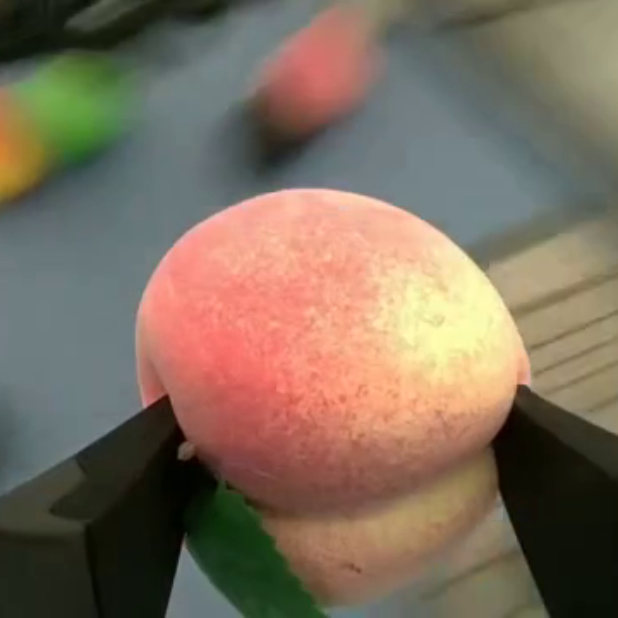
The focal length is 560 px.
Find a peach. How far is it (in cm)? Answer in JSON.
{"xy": [330, 345], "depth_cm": 8.3}
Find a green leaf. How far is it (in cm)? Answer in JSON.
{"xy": [232, 546], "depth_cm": 9.0}
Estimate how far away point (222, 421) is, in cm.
8.3
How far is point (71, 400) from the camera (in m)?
0.364
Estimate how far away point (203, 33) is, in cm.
56.9
